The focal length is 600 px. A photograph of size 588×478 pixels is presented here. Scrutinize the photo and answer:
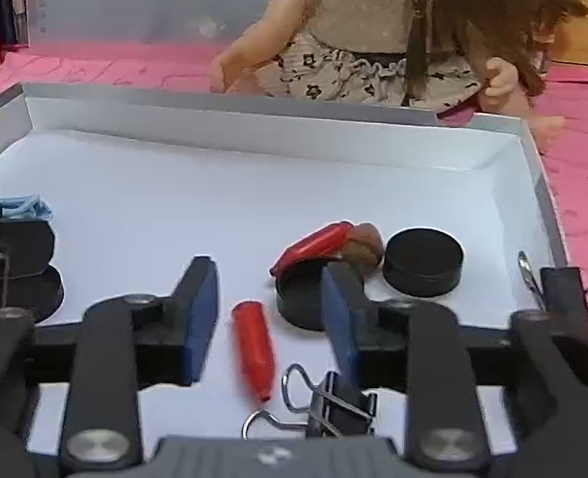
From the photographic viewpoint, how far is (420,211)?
28.8 cm

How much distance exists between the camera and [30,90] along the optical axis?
13.75 inches

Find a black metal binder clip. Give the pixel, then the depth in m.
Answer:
(329,410), 0.190 m

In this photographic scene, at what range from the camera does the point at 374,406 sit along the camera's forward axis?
19.3cm

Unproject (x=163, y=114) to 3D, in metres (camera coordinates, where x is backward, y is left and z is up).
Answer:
(-0.335, 0.075, 0.070)

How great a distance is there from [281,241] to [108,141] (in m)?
0.14

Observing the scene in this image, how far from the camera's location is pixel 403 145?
31.4 cm

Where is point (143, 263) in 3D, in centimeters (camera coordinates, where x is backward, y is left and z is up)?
(-26.0, 6.6, -1.2)

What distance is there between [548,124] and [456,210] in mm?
84

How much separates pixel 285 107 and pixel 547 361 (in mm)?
264

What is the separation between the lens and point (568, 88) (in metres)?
0.41

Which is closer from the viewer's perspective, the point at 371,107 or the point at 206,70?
the point at 371,107

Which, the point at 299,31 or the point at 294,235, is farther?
the point at 299,31

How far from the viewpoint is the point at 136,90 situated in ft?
1.11

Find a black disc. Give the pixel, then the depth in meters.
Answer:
(424, 260), 0.244 meters

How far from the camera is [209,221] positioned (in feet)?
0.93

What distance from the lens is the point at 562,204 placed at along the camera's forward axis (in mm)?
295

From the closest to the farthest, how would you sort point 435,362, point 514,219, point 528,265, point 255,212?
1. point 435,362
2. point 528,265
3. point 514,219
4. point 255,212

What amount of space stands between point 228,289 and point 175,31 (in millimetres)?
291
